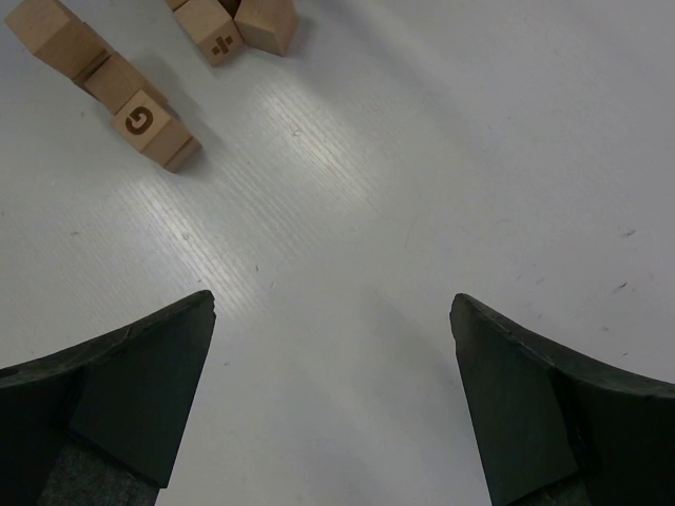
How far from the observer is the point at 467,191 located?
281mm

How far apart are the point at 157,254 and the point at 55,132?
12.4 centimetres

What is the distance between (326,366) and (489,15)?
0.270 m

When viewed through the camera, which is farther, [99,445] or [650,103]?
[650,103]

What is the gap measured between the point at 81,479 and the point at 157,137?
22.0 cm

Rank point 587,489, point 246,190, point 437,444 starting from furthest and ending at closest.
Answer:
point 246,190 → point 437,444 → point 587,489

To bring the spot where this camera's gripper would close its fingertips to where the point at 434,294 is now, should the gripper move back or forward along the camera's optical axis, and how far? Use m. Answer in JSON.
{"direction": "forward", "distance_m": 0.127}

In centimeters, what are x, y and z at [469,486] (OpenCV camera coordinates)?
(7.9, 15.1, 26.4)

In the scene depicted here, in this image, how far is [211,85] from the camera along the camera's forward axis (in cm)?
29.9

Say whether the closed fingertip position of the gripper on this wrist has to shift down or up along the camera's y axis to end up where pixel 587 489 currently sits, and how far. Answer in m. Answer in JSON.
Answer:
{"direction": "down", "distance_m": 0.022}

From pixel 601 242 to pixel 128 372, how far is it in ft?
0.932

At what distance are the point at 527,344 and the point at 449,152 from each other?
21.0cm

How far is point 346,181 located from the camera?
0.287 metres

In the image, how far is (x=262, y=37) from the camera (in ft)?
0.914

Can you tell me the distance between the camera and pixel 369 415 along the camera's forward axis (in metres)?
0.272

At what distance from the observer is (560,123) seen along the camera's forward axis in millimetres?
281

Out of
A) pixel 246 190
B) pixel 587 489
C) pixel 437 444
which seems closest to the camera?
pixel 587 489

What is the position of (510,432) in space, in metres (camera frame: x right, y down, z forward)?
(0.038, 0.042, 0.095)

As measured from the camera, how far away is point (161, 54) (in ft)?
0.997

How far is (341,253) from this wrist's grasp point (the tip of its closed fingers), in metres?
0.134

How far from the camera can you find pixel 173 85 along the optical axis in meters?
0.301

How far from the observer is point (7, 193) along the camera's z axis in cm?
30.2

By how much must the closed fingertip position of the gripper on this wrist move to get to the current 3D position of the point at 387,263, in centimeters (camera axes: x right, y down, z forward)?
(3.3, -1.0, 13.1)

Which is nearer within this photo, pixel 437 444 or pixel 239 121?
pixel 437 444

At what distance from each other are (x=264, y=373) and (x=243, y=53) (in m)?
0.229

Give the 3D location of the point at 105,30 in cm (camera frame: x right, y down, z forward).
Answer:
(-18.1, -16.6, 30.9)
